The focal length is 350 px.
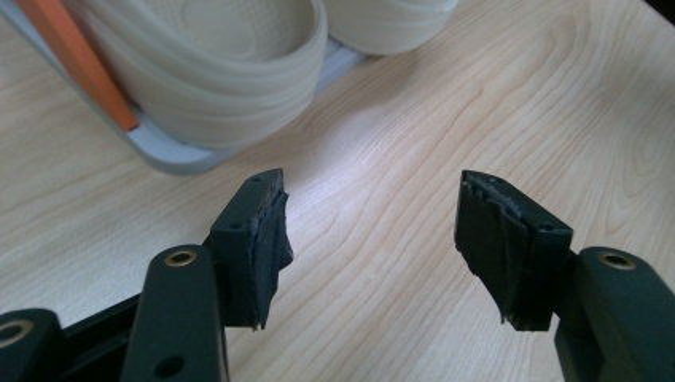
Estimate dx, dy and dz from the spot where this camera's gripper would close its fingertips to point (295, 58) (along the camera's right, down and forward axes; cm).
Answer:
(-2.6, -5.4, 2.3)

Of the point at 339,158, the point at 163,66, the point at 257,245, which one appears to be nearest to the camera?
the point at 257,245

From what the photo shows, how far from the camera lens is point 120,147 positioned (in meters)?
0.162

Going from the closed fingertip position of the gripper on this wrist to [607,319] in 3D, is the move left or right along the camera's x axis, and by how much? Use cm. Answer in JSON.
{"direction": "right", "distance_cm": 3.3}

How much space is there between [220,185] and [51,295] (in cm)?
7.7

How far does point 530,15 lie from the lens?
0.322 meters

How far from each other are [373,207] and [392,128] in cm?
5.8

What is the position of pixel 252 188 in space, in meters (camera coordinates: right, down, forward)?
(-0.022, -0.001, 0.091)

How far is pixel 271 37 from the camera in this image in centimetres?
16.1

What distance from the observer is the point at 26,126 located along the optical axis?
154 mm

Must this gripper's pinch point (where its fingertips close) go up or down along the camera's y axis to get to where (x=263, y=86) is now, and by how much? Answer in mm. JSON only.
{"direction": "up", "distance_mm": 42}

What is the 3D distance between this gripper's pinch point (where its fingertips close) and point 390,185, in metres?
0.087

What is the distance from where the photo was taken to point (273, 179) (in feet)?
0.318

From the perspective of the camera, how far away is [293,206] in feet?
0.572

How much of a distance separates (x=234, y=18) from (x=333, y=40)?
0.074 m

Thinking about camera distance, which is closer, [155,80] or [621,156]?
[155,80]

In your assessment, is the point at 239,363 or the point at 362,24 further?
the point at 362,24

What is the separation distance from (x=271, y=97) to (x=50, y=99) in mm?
112

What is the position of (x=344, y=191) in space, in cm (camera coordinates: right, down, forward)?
(0.4, 0.0, 18.6)

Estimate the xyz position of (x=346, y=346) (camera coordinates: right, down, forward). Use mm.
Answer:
(4, 69, 154)

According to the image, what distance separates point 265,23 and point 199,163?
0.073 metres

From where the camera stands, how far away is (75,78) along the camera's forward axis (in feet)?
0.498

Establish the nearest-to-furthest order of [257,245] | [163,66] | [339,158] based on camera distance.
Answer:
[257,245] → [163,66] → [339,158]

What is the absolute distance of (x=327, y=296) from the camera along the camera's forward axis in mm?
160

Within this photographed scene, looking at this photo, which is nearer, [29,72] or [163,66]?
[163,66]

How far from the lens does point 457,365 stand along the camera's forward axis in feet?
0.539

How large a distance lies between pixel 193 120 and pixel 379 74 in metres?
0.135
